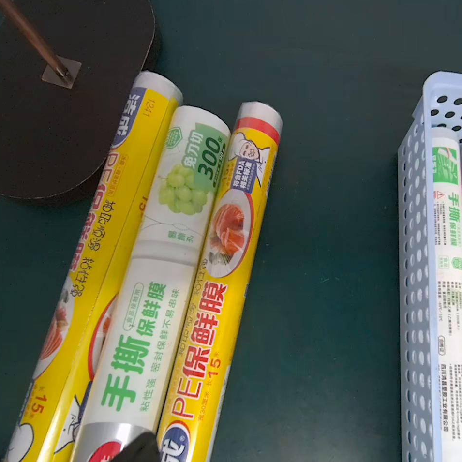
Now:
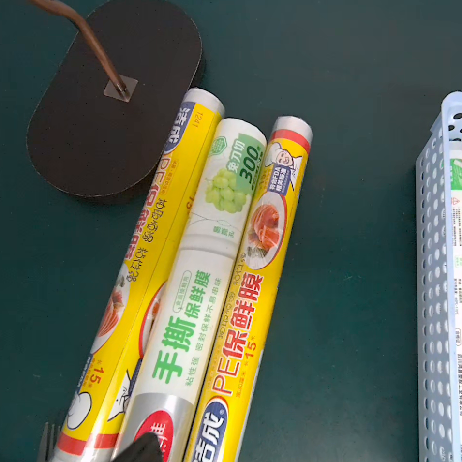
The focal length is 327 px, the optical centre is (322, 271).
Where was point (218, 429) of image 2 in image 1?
[179, 458]
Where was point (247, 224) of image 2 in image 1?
[209, 226]
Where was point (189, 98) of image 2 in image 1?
[140, 84]
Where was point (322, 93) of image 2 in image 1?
[294, 74]
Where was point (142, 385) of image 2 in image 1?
[92, 412]
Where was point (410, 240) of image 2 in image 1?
[393, 236]
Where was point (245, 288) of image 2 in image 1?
[206, 299]
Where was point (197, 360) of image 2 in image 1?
[153, 382]
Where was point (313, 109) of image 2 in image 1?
[284, 92]
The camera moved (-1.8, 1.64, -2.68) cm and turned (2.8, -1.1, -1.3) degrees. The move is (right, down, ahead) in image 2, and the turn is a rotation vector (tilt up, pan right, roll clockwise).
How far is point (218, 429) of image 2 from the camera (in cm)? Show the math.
In image 1: (179, 458)
Lens distortion: small, but non-square pixels can throw off triangulation
Depth by eye: about 24.3 cm
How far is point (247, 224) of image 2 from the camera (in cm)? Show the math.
In image 1: (209, 226)
Lens distortion: small
Corrected for the turn = (209, 226) rotated by (-2.8, 1.1, 1.3) degrees = (217, 240)
Shift in x = 217 - 247 = -30 px
Pixels from centre = 217 - 322 = -105 px
Depth = (focal length * move right - pixels from centre * move ahead) / shift = (327 * (-1.8) - (-105) * (-2.68)) / (-30) = (-588.6 - 281.4) / (-30) = -870 / (-30) = 29.0 cm
